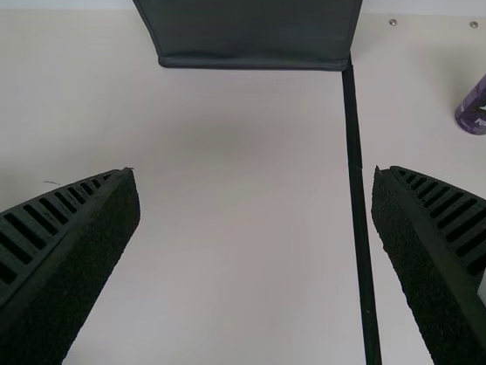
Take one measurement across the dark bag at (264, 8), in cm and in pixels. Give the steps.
True size ~ 28.7 cm
Opposite edges: (138, 8), (359, 8)
Apparent size = 359 - 138 = 221 px
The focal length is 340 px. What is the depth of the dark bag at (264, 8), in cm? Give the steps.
Distance = focal length * true size / apparent size = 340 * 28.7 / 221 = 44.2 cm
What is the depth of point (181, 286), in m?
0.402
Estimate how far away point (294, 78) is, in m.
0.532
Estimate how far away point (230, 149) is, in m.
0.479
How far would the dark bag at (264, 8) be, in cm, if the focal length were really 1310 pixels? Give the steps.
Distance = focal length * true size / apparent size = 1310 * 28.7 / 221 = 170.1 cm
